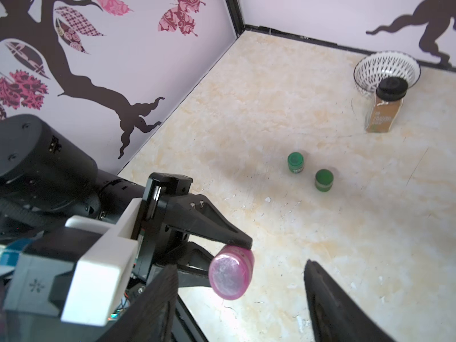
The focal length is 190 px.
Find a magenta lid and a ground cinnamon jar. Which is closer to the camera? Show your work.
Magenta lid: at (232, 264), depth ~ 14.6 cm
Ground cinnamon jar: at (392, 89), depth ~ 32.8 cm
Compare the depths: 14.6 < 32.8
Answer: magenta lid
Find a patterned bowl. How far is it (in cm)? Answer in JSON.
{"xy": [382, 64], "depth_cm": 43.2}
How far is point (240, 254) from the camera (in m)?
0.150
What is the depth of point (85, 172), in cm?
17.5
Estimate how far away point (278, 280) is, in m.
0.353
